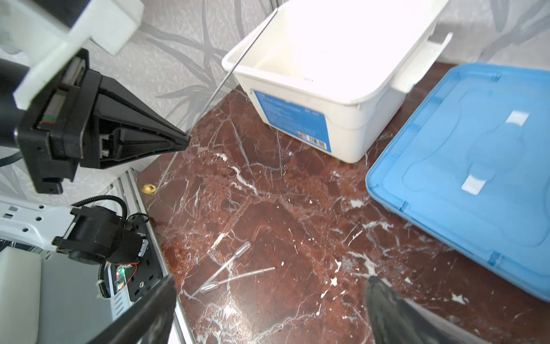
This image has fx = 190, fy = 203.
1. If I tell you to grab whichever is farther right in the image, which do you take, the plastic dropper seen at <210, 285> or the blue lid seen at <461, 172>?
The blue lid.
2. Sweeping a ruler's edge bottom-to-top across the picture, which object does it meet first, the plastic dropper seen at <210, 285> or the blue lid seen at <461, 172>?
The plastic dropper.
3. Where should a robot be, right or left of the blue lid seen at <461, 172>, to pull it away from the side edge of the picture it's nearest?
Left.
